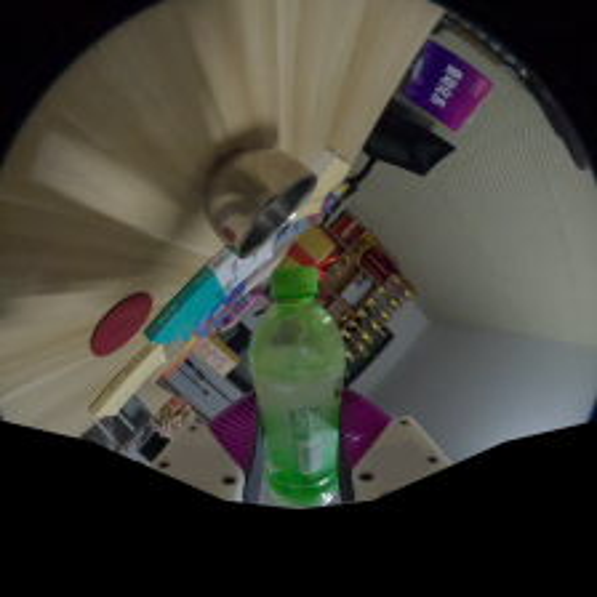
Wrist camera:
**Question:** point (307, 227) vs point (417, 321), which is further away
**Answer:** Point (417, 321).

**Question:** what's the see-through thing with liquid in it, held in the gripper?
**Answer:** a plastic drink bottle

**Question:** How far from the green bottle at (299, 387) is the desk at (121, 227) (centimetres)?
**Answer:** 13.6 centimetres.

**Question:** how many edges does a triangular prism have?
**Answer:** nine

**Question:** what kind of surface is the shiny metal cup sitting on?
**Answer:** a light wood-look tabletop

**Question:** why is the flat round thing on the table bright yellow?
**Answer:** it's not yellow, it's dark red

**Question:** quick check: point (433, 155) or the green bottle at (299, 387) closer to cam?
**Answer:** The green bottle at (299, 387).

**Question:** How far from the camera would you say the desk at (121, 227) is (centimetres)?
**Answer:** 10.4 centimetres.

